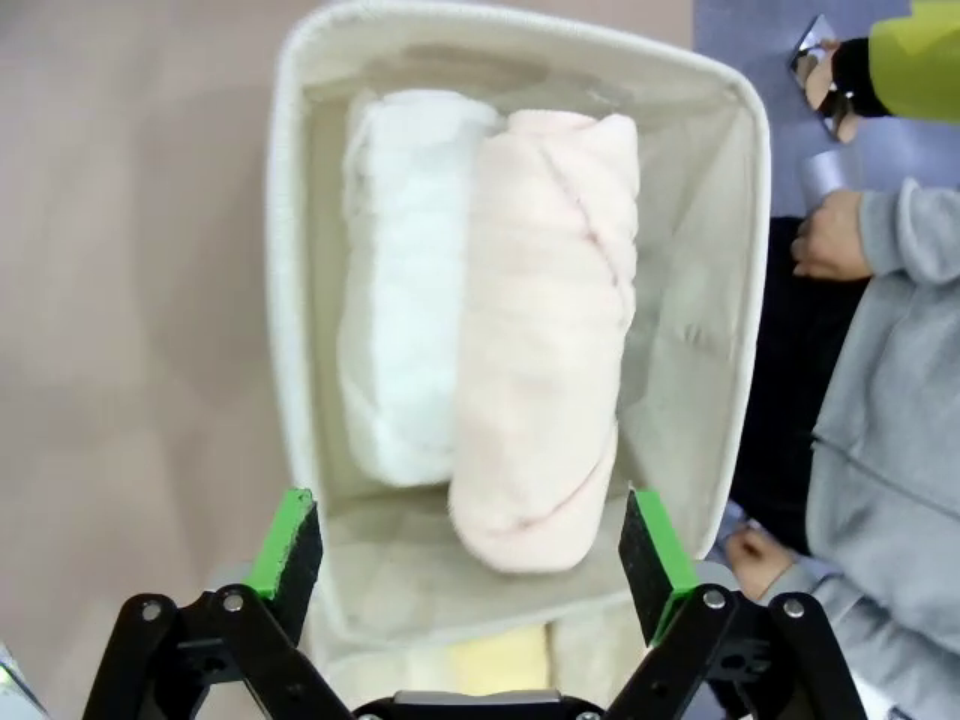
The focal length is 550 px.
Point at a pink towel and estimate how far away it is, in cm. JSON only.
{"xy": [551, 254], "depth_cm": 21.5}
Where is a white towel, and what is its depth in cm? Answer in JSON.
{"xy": [414, 138], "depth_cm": 23.3}
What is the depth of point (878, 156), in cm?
152.0
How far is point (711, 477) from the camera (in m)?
0.290
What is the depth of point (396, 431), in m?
0.277
